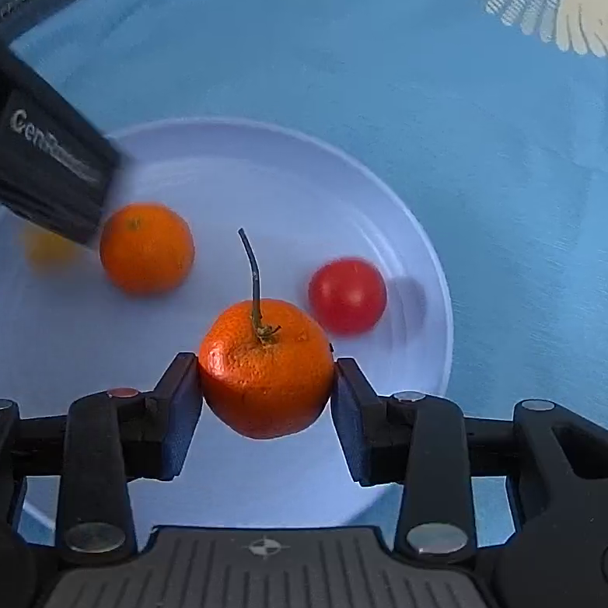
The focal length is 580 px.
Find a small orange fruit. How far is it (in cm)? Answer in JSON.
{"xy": [146, 239], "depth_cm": 22.5}
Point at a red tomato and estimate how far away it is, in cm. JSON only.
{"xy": [349, 288], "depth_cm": 22.1}
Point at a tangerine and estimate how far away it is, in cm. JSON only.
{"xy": [267, 358], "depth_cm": 11.9}
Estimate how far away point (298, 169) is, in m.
0.265
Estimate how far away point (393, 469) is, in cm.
9.0
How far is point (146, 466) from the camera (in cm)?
9.1
